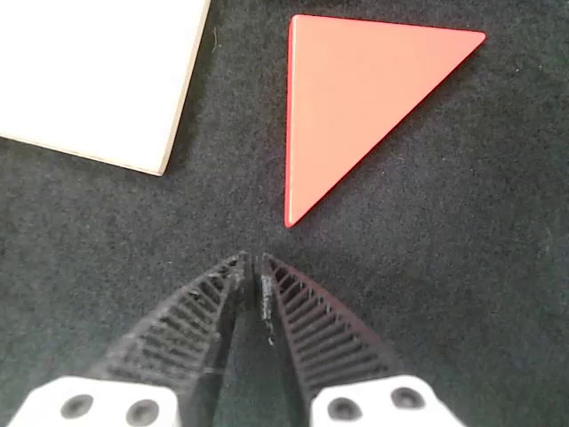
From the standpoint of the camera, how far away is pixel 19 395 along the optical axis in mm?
124

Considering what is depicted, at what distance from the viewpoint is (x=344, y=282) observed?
135 millimetres

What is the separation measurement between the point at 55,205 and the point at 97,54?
51 mm

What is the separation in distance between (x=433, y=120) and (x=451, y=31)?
0.105 ft

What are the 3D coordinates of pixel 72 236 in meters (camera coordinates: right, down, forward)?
(-0.065, 0.009, 0.127)

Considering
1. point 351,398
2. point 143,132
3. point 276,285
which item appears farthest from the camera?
point 143,132

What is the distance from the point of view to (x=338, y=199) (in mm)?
136

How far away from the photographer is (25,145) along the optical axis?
131 mm

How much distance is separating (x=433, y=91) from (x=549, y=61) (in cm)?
4.7

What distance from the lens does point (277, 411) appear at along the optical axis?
0.129 m

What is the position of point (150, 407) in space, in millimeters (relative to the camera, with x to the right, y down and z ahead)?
(-23, 36, 72)

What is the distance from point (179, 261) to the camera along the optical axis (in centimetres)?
12.9

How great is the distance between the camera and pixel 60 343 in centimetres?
12.4

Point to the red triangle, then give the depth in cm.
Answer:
[356, 99], 13.5 cm

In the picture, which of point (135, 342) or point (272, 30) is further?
point (272, 30)

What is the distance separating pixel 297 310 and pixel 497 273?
81 millimetres

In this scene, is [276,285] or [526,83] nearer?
[276,285]

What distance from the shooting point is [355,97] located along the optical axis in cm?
13.5
